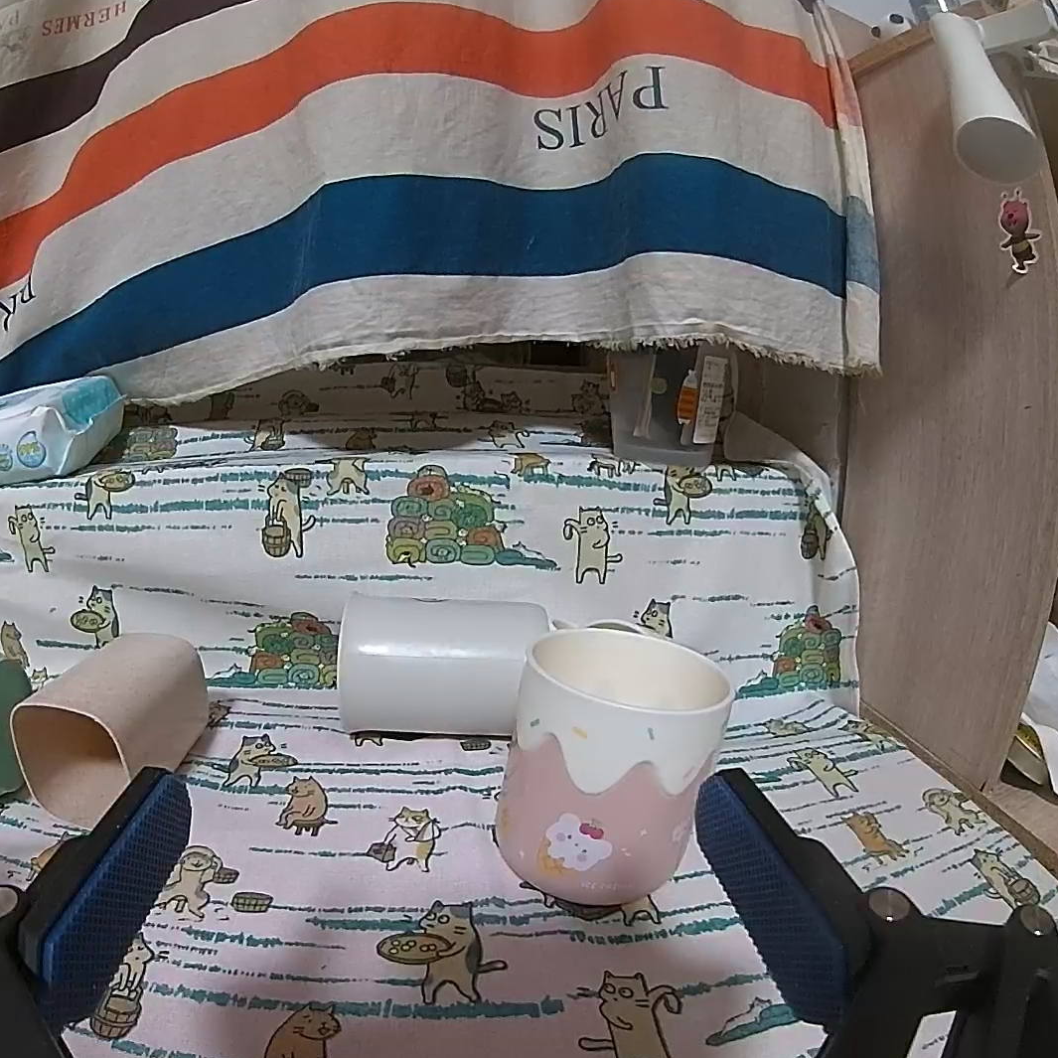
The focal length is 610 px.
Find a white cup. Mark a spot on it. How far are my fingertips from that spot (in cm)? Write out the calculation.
Where the fingertips would meet: pixel (449, 764), depth ~ 12.9 cm
White cup: pixel (419, 663), depth ~ 31.4 cm
Forward = object depth - fingertip depth = 31.4 - 12.9 = 18.5 cm
Right of the fingertips ~ -1.4 cm
Down from the fingertips ~ -0.2 cm
Straight-line distance = sqrt(forward**2 + right**2 + down**2) = sqrt(18.5**2 + (-1.4)**2 + (-0.2)**2) = 18.6 cm
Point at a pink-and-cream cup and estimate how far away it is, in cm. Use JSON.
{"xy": [623, 716], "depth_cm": 18.7}
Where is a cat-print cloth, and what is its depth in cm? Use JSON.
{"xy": [342, 982], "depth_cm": 18.0}
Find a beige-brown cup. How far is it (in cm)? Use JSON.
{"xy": [126, 712], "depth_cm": 25.4}
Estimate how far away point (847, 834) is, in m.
0.240
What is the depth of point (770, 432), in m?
0.434
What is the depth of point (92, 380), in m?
0.409
